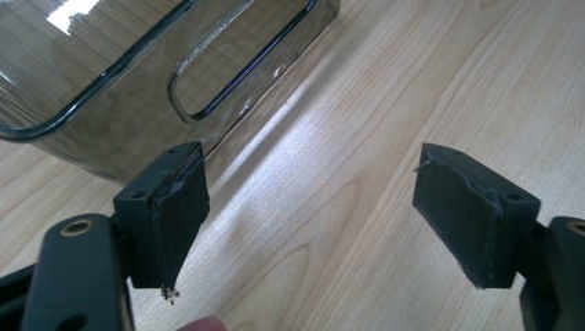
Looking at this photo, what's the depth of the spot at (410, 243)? 136 mm.
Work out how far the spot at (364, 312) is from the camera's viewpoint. 127 mm.
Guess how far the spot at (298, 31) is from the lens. 142 mm.
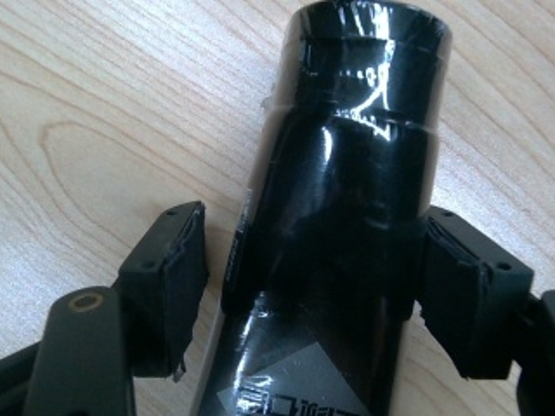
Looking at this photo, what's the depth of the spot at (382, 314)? 70 mm.
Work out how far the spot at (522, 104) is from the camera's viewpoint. 114 mm.
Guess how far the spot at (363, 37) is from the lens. 68 mm.
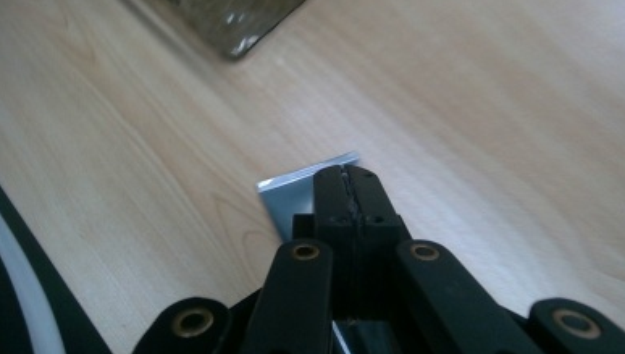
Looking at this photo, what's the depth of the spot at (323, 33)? 235 mm.
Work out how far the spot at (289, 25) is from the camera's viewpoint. 239 mm.
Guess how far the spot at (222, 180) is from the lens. 217 mm.
